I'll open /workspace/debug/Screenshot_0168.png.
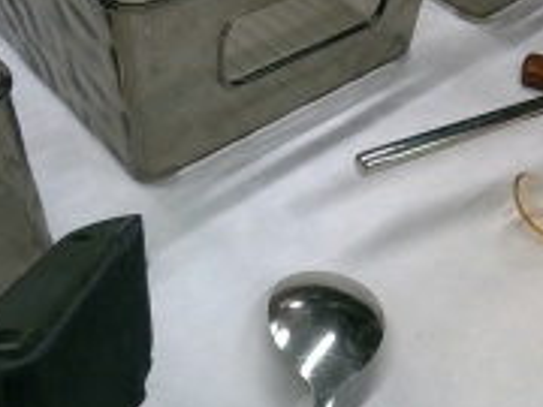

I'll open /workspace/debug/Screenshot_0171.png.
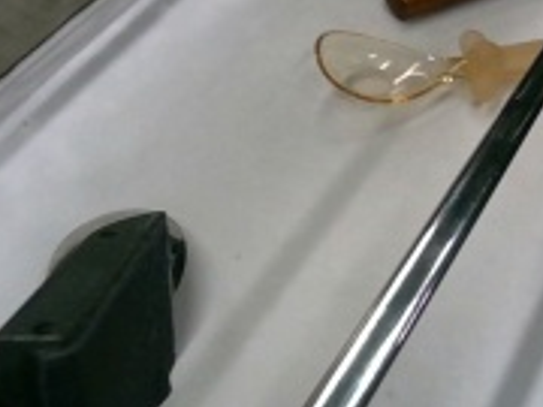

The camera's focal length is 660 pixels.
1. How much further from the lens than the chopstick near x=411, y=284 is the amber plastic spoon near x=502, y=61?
10.6 centimetres
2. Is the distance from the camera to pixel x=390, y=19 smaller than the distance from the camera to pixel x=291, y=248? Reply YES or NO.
NO
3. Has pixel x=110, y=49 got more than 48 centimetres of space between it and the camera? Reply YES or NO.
NO
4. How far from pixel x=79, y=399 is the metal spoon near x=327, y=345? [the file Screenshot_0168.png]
12.9 centimetres
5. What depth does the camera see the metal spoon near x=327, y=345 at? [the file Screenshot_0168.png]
19.7 centimetres
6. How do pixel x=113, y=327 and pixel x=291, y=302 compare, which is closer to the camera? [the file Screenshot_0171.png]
Pixel x=113, y=327
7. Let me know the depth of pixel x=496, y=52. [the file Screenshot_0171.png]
20.5 centimetres
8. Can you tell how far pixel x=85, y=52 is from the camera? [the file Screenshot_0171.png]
23.2 centimetres
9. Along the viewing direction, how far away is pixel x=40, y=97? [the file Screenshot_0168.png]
27.5 centimetres
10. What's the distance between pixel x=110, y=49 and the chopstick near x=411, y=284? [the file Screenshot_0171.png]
16.8 centimetres
